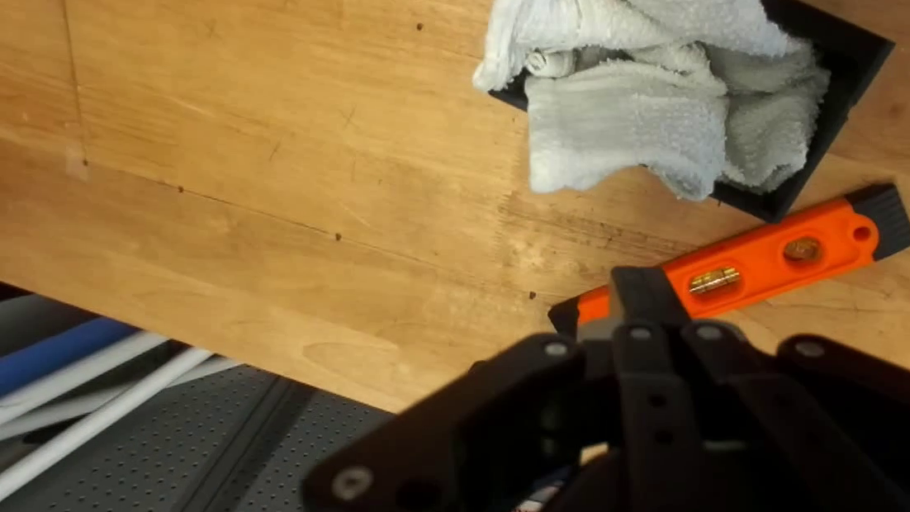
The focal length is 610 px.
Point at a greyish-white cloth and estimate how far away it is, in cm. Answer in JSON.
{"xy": [676, 87], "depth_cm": 24.5}
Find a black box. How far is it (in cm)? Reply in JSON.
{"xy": [852, 49], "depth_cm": 21.8}
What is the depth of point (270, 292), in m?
0.49
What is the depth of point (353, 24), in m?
0.39
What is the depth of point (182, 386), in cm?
108.2
